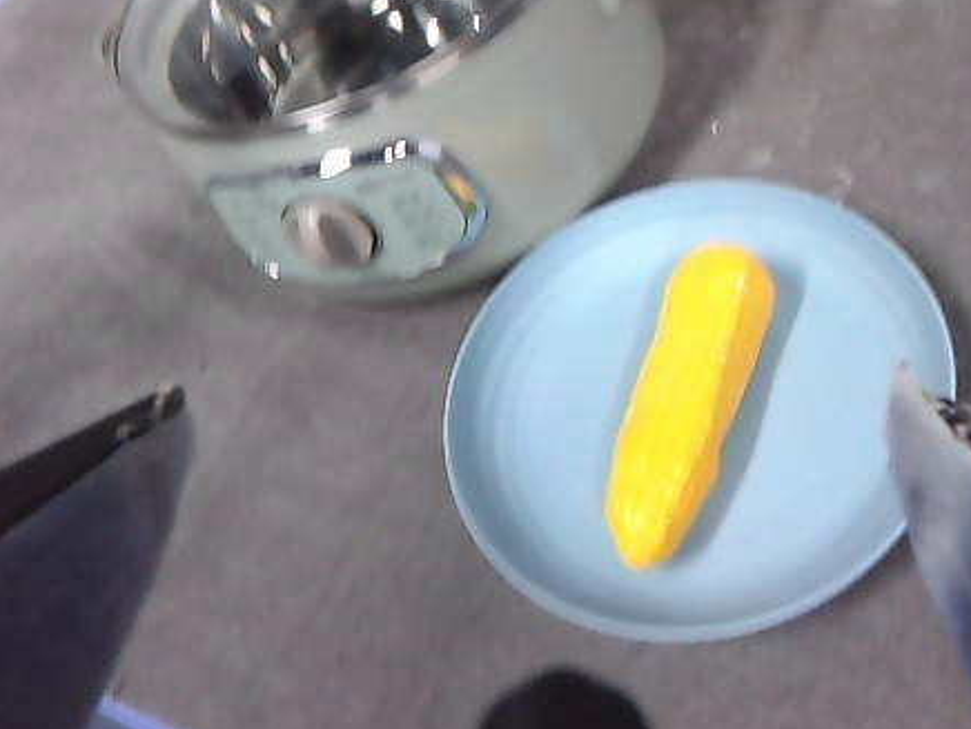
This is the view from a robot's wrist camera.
Question: How wide is the corn where the fingers would close on it? Reply in plain English.
Answer: Around 3.9 centimeters across.

Question: The corn, length end to end? Reply in plain English.
Answer: Around 13.1 centimeters long.

Question: Please determine how far apart the plate at (820,315) and the corn at (691,402) are. Reply in plain English.
Answer: Straight line: 7.9 centimeters.

